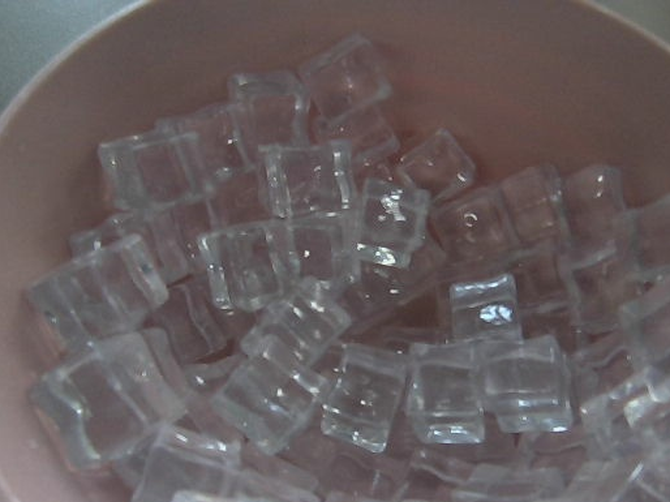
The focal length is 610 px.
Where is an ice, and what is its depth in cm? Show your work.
Location: (104, 292)
Opposite edges: (45, 321), (155, 270)
Span in pixels = sqrt((155 - 45)^2 + (321 - 270)^2) = 121 px
True span ≈ 3.4 cm
Depth = focal length * true span / span in pixels = 610 * 3.4 / 121 = 17.1 cm
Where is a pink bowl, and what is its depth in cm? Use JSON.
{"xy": [538, 81], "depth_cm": 21.2}
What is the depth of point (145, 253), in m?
0.19
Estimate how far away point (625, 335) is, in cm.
19.7
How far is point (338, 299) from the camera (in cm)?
21.1
